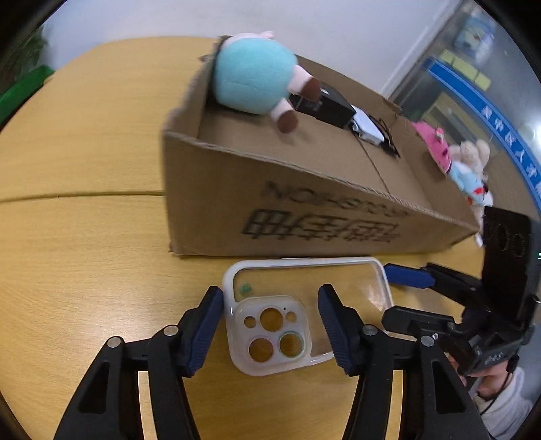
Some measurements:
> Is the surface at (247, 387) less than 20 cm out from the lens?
Yes.
